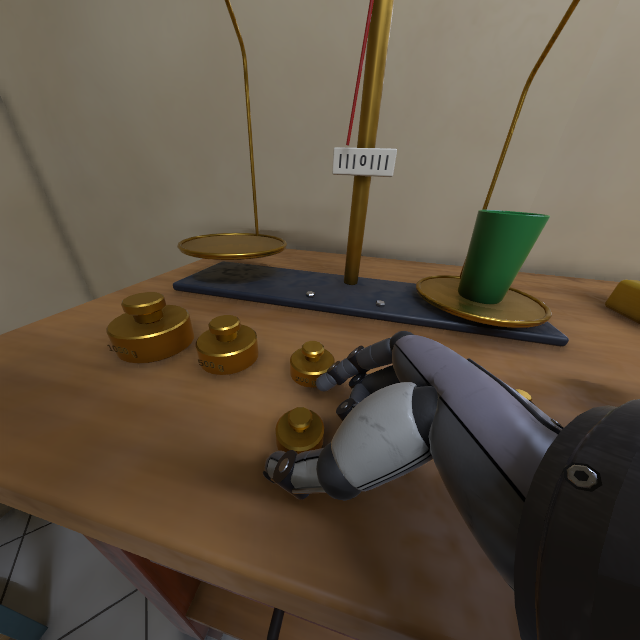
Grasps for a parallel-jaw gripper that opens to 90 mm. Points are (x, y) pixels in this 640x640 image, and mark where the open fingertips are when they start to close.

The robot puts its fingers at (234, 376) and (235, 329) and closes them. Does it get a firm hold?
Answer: Yes

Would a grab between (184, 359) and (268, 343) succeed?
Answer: Yes

